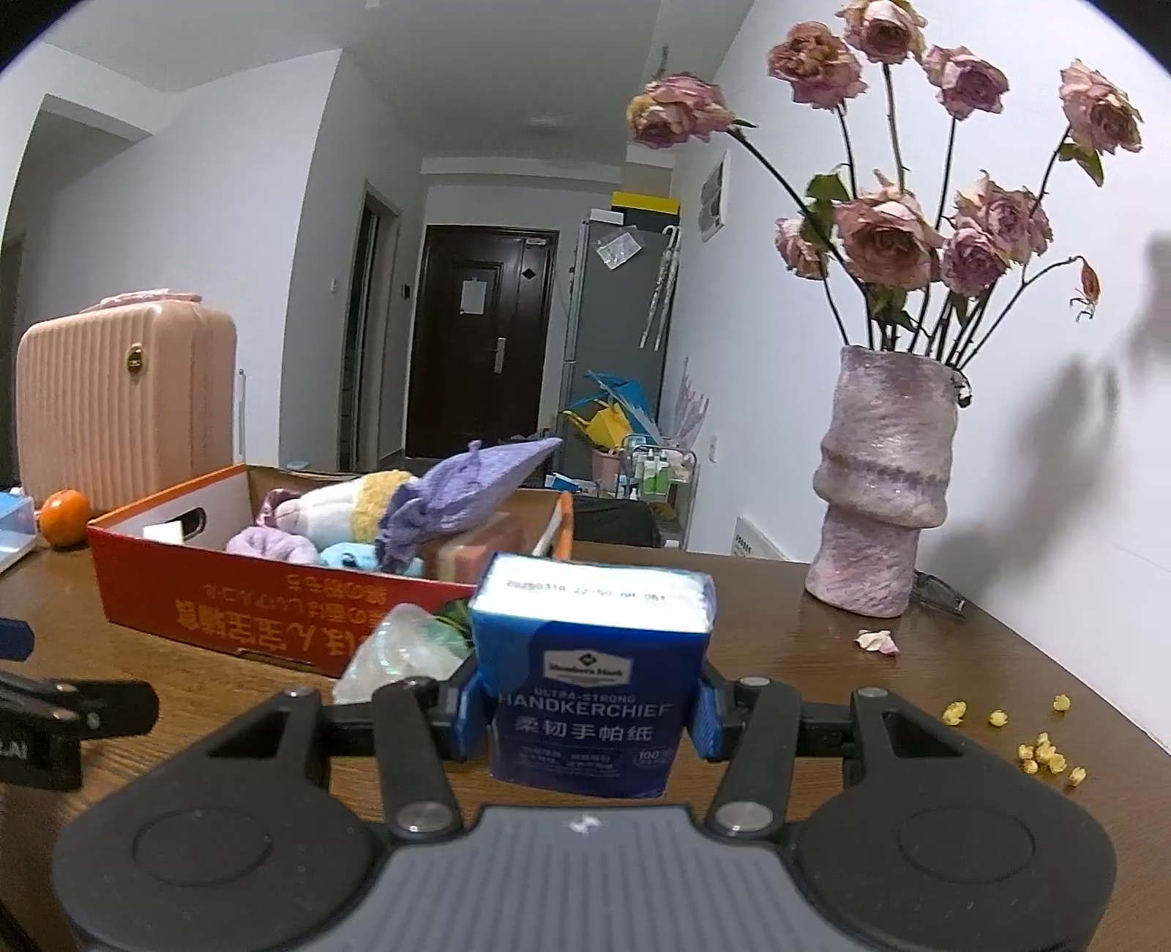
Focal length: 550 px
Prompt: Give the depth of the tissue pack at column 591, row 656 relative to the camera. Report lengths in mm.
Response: about 108 millimeters

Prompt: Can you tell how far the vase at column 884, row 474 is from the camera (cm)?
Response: about 41.7 centimeters

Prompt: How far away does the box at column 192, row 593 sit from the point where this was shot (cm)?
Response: about 26.2 centimeters

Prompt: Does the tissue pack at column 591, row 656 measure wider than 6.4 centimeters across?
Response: no

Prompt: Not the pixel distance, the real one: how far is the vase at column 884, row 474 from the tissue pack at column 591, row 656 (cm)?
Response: about 40.6 centimeters

